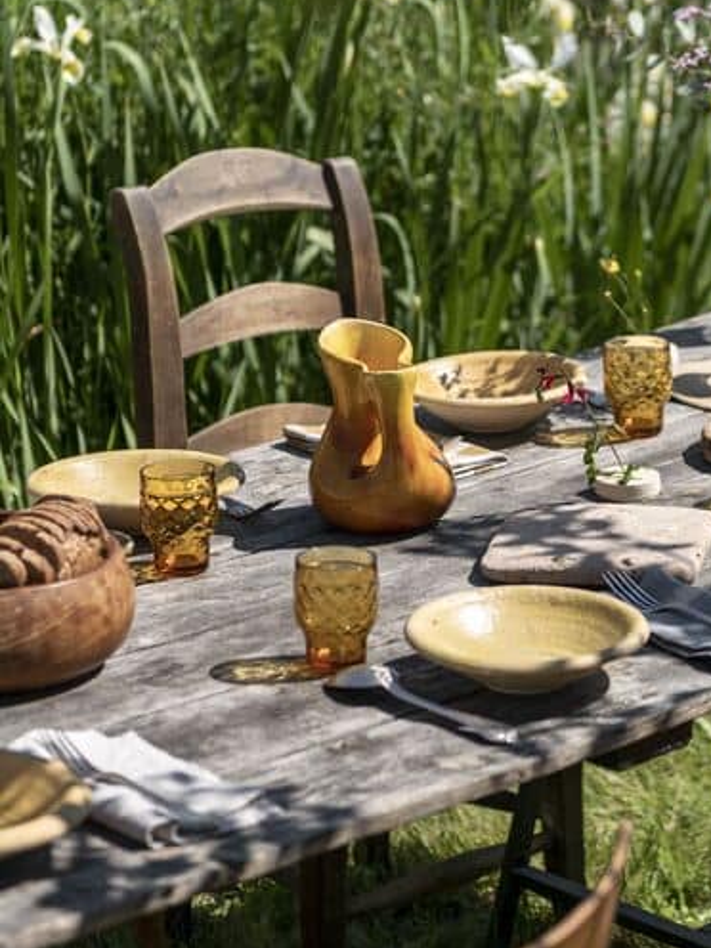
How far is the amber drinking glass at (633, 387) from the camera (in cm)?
299.8
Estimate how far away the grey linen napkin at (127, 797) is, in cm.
195.0
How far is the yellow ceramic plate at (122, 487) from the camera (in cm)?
272.5
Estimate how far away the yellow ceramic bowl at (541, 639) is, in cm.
226.4
